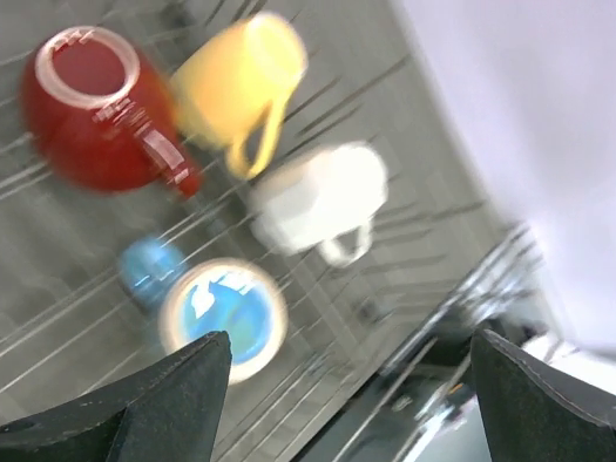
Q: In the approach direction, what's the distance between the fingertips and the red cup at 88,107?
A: The along-axis distance from the fingertips to the red cup at 88,107 works out to 193 millimetres.
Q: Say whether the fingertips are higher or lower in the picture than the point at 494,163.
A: The fingertips are lower in the picture.
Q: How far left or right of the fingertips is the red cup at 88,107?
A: Centering the tool tip on the red cup at 88,107 calls for a sideways translation of 170 millimetres left.
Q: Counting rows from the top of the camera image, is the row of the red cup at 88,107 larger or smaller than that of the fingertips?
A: The row number is smaller for the red cup at 88,107.
